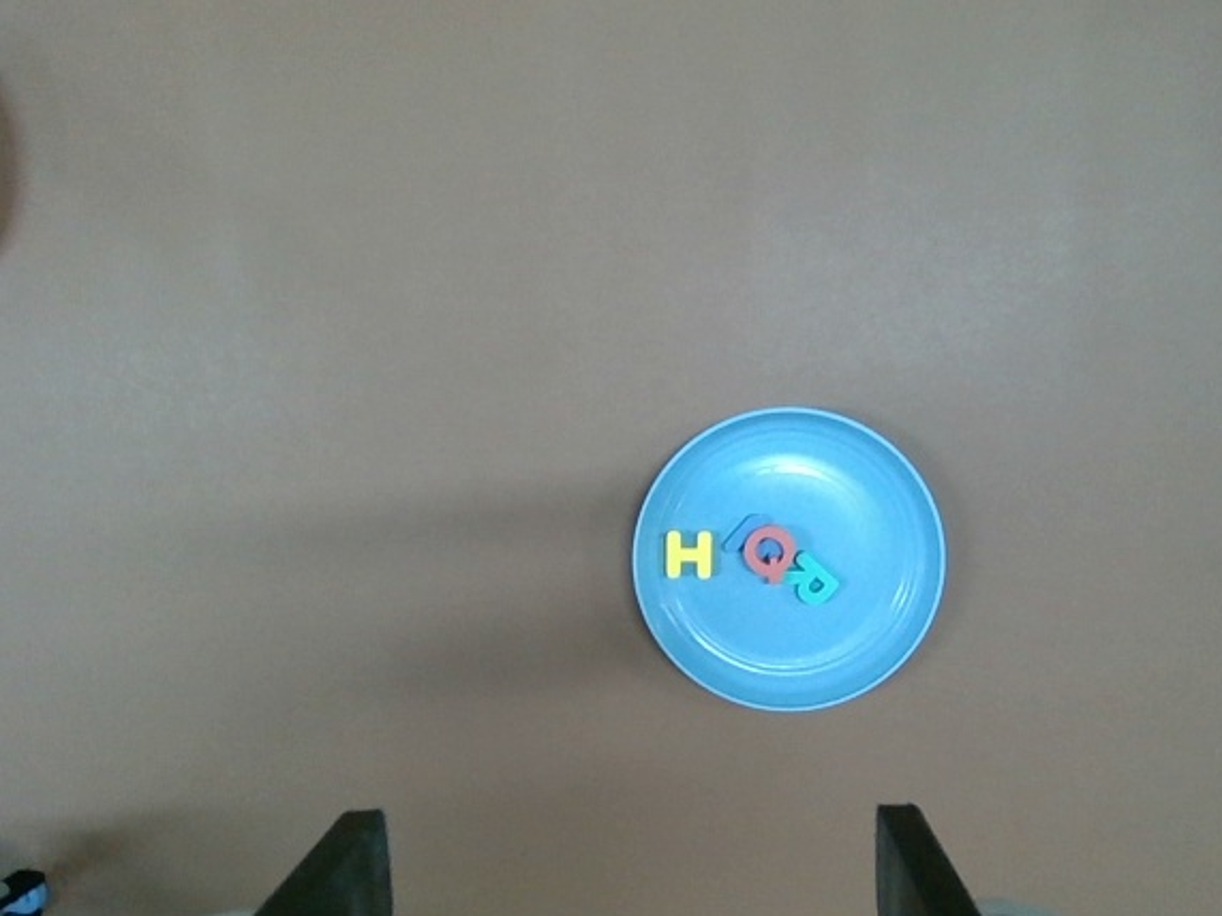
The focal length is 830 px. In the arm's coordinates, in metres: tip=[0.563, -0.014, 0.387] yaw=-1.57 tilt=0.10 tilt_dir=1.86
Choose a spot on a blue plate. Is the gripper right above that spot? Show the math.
Blue plate: pixel (786, 540)
Going straight down, the gripper lands at: (725, 523)
Offset right in the picture ≈ 0.040 m
Offset up in the picture ≈ -0.010 m
Picture right, in the arm's axes = (cos(yaw), sin(yaw)) = (cos(-1.57), sin(-1.57)) = (0.001, -1.000)
Picture up, in the arm's axes = (-sin(yaw), cos(yaw)) = (1.000, 0.001)
Move = offset right × picture right + offset up × picture up = 0.040 × (0.001, -1.000) + (-0.010) × (1.000, 0.001) = (-0.010, -0.040) m
Target = tip + move = (0.563, -0.014) + (-0.010, -0.040) = (0.553, -0.054) m
Distance to move = √((-0.010)² + (-0.040)²) = 0.041 m
Lined up (within 0.02 m)? 0.041 ≥ 0.02, so no
